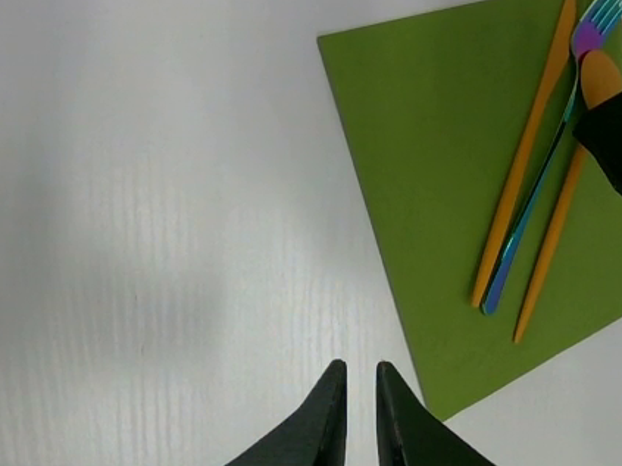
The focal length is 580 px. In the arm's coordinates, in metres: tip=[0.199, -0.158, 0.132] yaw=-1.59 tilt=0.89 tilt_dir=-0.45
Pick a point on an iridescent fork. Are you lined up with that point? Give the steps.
Iridescent fork: at (600, 18)
Where the gripper would land, going straight down: (234, 323)
Offset right in the picture ~ 0.213 m
Offset up in the picture ~ 0.167 m
Picture right, in the arm's axes = (cos(yaw), sin(yaw)) = (cos(-1.59), sin(-1.59)) = (-0.019, -1.000)
Picture up, in the arm's axes = (-sin(yaw), cos(yaw)) = (1.000, -0.019)
Move = offset right * picture right + offset up * picture up = 0.213 * (-0.019, -1.000) + 0.167 * (1.000, -0.019) = (0.163, -0.216) m
Goal = tip + move = (0.199, -0.158) + (0.163, -0.216) = (0.362, -0.374) m
Length of the move = sqrt(0.163**2 + (-0.216)**2) = 0.271 m
Lined up (within 0.02 m)? 0.271 >= 0.02, so no
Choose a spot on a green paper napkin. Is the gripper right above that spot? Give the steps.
Green paper napkin: at (434, 88)
Where the gripper would land, going straight down: (234, 323)
Offset right in the picture ~ 0.101 m
Offset up in the picture ~ 0.113 m
Picture right, in the arm's axes = (cos(yaw), sin(yaw)) = (cos(-1.59), sin(-1.59)) = (-0.019, -1.000)
Picture up, in the arm's axes = (-sin(yaw), cos(yaw)) = (1.000, -0.019)
Move = offset right * picture right + offset up * picture up = 0.101 * (-0.019, -1.000) + 0.113 * (1.000, -0.019) = (0.111, -0.103) m
Goal = tip + move = (0.199, -0.158) + (0.111, -0.103) = (0.310, -0.261) m
Length of the move = sqrt(0.111**2 + (-0.103)**2) = 0.151 m
Lined up (within 0.02 m)? 0.151 >= 0.02, so no
